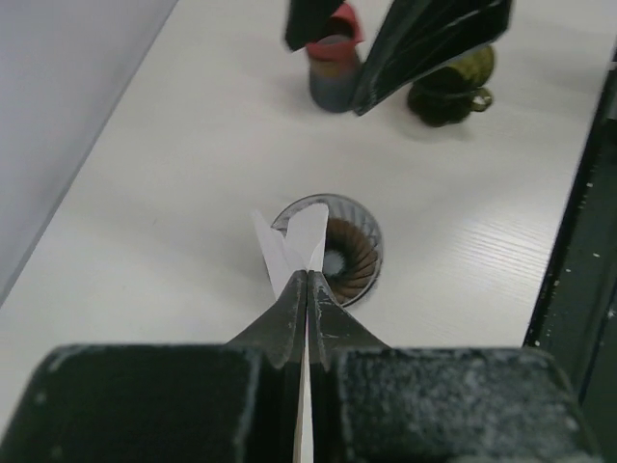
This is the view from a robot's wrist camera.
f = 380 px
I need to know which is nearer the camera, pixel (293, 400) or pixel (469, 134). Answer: The closer one is pixel (293, 400).
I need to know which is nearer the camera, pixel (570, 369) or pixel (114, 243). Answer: The closer one is pixel (570, 369).
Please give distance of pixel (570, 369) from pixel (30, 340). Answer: Roughly 72.6 centimeters in a straight line.
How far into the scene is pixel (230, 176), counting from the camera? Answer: 56.8 centimeters or so.
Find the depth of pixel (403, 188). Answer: 51.6 centimeters from the camera.
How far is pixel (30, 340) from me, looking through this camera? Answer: The depth is 55.6 centimeters.
